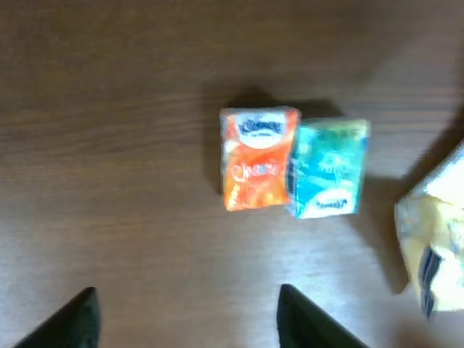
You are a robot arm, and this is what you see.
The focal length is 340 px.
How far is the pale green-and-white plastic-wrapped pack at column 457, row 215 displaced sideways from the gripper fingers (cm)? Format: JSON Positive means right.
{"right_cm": 23.2}
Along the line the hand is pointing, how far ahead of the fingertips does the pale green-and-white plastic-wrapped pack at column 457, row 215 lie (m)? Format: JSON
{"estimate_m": 0.178}
